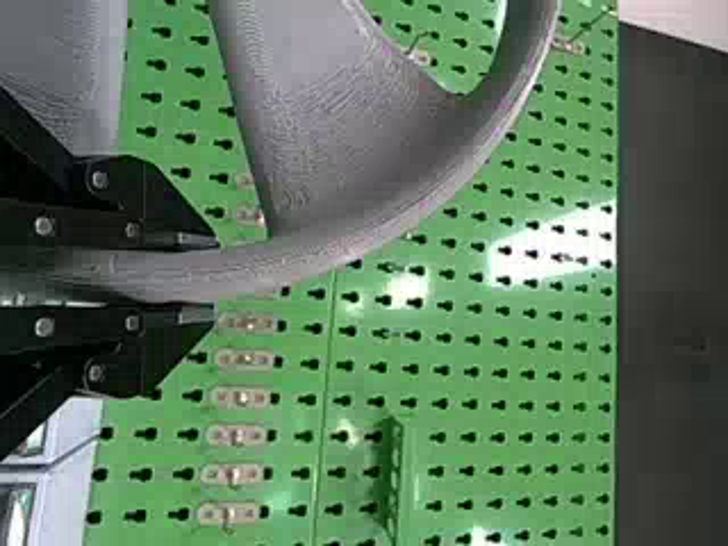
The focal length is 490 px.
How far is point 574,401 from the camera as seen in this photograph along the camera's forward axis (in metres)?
0.761

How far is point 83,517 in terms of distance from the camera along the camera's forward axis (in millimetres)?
593

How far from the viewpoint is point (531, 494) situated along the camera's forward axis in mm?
726

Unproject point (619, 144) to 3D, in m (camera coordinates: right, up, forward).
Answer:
(0.496, 0.250, 0.908)

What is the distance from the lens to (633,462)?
0.843 metres

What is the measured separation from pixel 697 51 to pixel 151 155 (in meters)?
1.079

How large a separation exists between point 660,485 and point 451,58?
2.787ft

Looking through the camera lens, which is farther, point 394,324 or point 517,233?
point 517,233

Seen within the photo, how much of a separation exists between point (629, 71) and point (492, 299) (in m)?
0.578

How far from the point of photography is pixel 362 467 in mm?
681

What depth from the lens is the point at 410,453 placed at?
0.635 m

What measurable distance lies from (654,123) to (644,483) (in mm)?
694

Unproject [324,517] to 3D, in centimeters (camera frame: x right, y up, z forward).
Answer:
(-5.2, -32.9, 66.3)

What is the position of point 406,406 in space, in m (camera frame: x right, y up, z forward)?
(0.062, -0.194, 0.712)

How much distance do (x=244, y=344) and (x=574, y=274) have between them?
531 mm

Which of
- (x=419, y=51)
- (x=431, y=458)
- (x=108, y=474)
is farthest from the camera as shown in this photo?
(x=419, y=51)

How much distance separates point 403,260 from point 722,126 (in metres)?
0.796

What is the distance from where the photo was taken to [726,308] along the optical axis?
92.7 cm

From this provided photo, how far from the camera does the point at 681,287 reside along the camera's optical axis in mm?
909

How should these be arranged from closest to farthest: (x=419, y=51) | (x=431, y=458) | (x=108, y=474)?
(x=108, y=474) → (x=431, y=458) → (x=419, y=51)

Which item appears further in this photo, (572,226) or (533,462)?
(572,226)

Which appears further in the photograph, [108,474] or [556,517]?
[556,517]

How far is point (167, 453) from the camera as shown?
2.086ft
